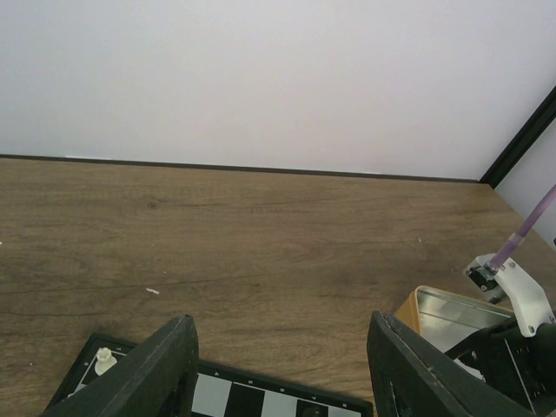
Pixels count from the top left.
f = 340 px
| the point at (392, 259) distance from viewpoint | 521 mm. |
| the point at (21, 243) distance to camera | 390 mm. |
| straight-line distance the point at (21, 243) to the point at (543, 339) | 532 mm. |
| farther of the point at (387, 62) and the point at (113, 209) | The point at (387, 62). |
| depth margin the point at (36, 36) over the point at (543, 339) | 145 mm. |
